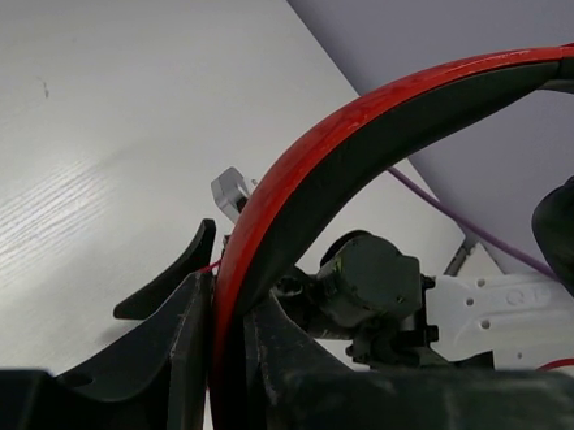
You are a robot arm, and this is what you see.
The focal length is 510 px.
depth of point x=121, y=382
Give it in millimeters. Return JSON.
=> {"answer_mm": 69}
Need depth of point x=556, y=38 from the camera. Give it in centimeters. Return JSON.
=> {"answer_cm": 67.1}
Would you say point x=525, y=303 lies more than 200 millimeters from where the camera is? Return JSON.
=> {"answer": true}
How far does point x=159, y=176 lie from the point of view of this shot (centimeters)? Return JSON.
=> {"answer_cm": 57.1}
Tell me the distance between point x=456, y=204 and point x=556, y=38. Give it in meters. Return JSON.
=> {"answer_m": 0.287}
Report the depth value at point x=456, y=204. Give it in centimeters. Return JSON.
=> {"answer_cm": 86.1}
